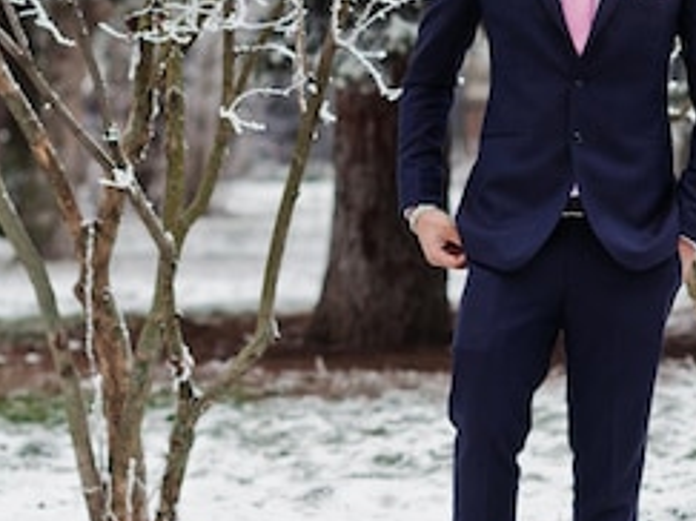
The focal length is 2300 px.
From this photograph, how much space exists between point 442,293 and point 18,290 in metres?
5.21

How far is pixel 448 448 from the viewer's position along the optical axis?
799 centimetres

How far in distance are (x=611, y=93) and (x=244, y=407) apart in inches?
205

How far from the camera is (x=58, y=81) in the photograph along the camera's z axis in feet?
59.4

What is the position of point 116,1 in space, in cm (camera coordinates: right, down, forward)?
(-108, -121, 1063)

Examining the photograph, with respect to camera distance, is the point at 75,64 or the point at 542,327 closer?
the point at 542,327

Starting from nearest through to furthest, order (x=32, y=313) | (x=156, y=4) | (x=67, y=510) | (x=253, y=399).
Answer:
(x=156, y=4) → (x=67, y=510) → (x=253, y=399) → (x=32, y=313)

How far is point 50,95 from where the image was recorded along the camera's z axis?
529 centimetres

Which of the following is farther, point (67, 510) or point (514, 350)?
point (67, 510)

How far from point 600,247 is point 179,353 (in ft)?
5.51

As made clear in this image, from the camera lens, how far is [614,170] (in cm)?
415

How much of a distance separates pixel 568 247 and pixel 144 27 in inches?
67.6

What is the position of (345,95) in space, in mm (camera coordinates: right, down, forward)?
(-14, -793, 11048)

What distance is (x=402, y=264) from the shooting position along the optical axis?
11.2m

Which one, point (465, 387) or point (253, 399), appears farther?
point (253, 399)

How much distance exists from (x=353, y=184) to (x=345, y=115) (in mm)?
349

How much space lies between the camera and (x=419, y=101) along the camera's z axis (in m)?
4.39

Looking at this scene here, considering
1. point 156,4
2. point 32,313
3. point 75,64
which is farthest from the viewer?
point 75,64

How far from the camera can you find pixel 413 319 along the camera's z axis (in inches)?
445

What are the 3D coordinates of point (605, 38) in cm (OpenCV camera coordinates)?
(47, -40, 418)

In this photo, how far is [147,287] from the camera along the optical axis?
51.8 ft

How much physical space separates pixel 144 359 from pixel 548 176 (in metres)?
1.74

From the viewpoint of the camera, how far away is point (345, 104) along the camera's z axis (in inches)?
440
